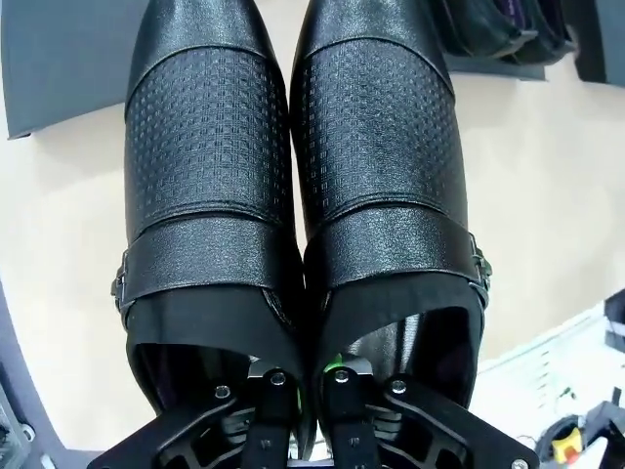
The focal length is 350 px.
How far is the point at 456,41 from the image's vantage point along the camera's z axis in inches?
11.76

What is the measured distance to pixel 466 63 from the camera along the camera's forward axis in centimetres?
33.3

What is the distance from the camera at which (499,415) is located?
62.8 cm

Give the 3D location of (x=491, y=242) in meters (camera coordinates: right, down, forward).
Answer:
(0.238, 0.004, 0.428)

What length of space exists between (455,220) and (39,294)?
1.383 feet

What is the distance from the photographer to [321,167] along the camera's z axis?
13.0 centimetres

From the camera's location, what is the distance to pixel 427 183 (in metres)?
0.12

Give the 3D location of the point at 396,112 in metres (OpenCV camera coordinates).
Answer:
(0.032, -0.047, 0.124)

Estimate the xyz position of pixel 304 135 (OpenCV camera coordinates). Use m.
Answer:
(-0.003, -0.042, 0.138)

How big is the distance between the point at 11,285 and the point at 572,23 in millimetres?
951

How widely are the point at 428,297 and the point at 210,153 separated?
87 mm

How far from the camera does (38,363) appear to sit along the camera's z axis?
0.32 metres

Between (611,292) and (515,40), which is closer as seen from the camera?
(515,40)

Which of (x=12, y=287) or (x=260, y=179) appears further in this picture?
(x=12, y=287)

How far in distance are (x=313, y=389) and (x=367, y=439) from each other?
0.03 meters

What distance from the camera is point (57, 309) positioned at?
32.5 centimetres

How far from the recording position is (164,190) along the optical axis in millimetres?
117

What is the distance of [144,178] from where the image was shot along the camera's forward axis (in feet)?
0.40

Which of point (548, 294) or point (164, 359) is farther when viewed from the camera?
point (548, 294)

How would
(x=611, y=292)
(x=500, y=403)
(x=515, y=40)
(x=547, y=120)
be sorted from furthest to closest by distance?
(x=500, y=403), (x=611, y=292), (x=547, y=120), (x=515, y=40)

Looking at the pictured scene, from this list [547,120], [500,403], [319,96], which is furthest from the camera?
[500,403]

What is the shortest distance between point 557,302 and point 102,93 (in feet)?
2.15

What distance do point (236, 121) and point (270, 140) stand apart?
15 millimetres
